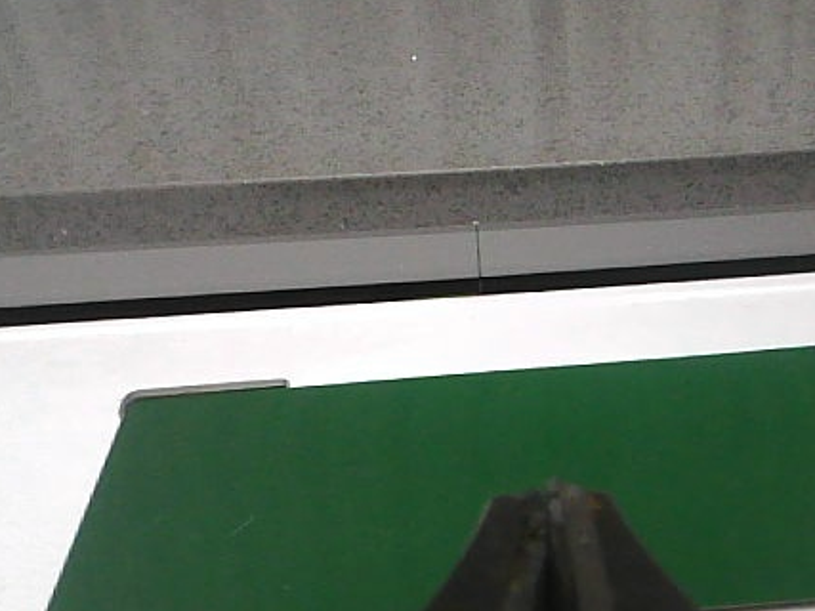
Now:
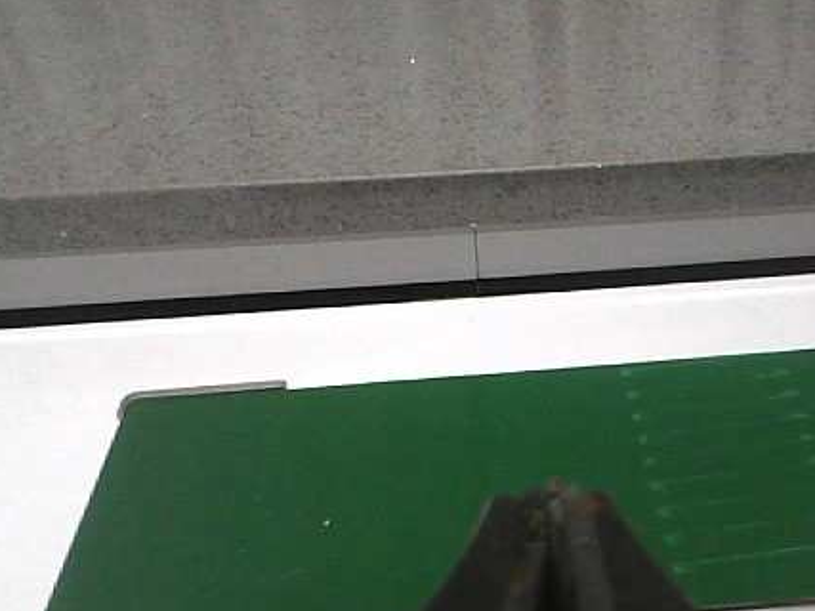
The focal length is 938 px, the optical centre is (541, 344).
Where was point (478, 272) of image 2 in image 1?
[479, 270]
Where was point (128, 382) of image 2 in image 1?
[129, 381]
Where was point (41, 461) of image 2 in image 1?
[41, 459]
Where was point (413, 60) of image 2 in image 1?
[414, 57]
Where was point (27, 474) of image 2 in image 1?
[28, 472]
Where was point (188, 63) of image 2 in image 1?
[188, 61]
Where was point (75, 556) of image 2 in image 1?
[75, 555]
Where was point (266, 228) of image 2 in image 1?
[267, 226]
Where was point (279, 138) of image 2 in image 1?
[280, 136]
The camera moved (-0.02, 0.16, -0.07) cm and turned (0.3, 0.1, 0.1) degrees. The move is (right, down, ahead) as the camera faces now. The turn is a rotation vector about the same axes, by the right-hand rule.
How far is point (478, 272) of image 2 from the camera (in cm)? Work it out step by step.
Same point in image 1: (479, 270)
Lens distortion: small
Corrected for the turn = (479, 270) rotated by (-0.3, -0.1, -0.1) degrees = (477, 275)
Disparity in y = 275 − 272 = 3 px, too small to triangulate
Depth ≈ 63.9 cm
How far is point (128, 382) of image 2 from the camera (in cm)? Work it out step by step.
Same point in image 1: (129, 381)
Lens distortion: small
Corrected for the turn = (129, 381) rotated by (-0.3, -0.1, -0.1) degrees = (127, 387)
Disparity in y = 387 − 382 = 5 px, too small to triangulate
Depth ≈ 57.5 cm
